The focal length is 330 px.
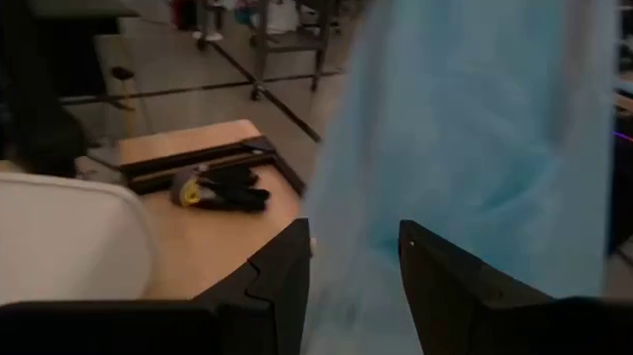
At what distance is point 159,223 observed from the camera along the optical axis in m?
0.525

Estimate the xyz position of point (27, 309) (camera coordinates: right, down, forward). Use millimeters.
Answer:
(-30, 14, 35)

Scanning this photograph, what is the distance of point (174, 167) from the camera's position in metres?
0.599

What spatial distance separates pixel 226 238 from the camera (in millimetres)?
517

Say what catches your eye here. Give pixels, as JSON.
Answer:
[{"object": "blue film", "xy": [471, 125]}]

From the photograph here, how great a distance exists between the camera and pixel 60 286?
0.958ft

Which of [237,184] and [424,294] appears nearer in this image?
[424,294]

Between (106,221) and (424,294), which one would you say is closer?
(424,294)

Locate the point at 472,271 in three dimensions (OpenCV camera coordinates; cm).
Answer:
(3.3, 2.0, 6.7)

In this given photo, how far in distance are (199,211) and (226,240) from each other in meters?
0.078

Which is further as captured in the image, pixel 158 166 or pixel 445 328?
pixel 158 166

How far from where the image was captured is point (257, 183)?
0.603 m

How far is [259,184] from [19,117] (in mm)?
341

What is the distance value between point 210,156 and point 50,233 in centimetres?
33.0

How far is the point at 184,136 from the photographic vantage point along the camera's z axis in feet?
2.144

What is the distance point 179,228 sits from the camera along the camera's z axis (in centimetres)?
52.4

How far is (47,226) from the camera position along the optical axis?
0.307m

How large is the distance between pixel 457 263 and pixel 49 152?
550 mm
